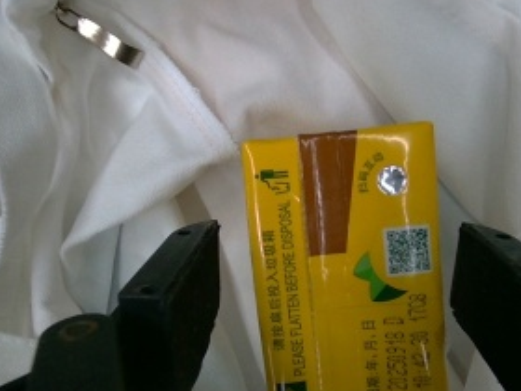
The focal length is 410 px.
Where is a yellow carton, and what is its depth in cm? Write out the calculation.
Pixel: (339, 185)
Edges: (256, 289), (440, 270)
Apparent span = √((440 - 256)² + (289 - 270)²) = 185 px
Physical span ≈ 3.8 cm
Depth = focal length · physical span / apparent span = 410 · 3.8 / 185 = 8.4 cm
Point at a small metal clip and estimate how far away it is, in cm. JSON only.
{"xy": [121, 51], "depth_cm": 16.2}
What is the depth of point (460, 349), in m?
0.194
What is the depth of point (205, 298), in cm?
9.1
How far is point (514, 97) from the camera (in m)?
0.144
